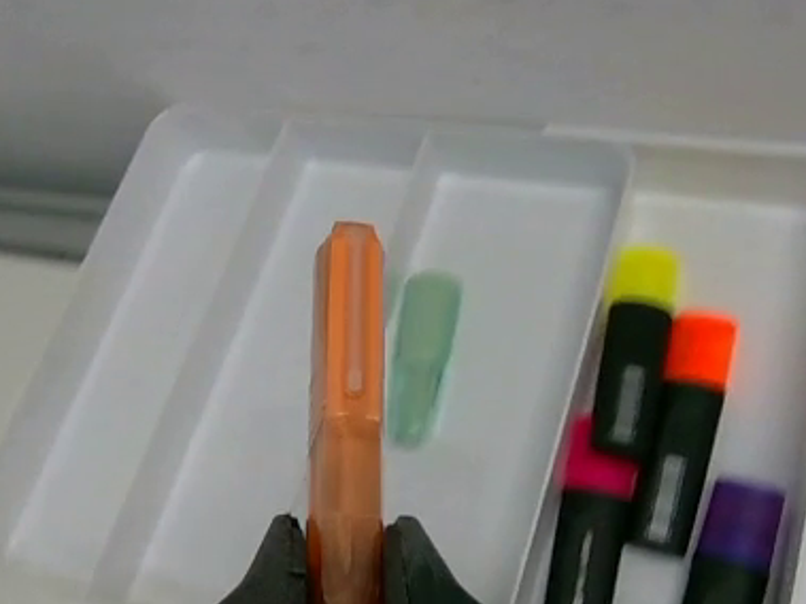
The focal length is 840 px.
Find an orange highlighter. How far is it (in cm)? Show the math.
Pixel: (345, 324)
Edge pixels: (310, 444), (382, 444)
Apparent span = 382 - 310 = 72 px
True span ≈ 1.2 cm
Distance = focal length × true span / apparent span = 840 × 1.2 / 72 = 14.0 cm
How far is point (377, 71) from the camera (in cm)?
38.3
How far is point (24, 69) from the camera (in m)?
0.47
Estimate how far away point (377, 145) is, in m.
0.43
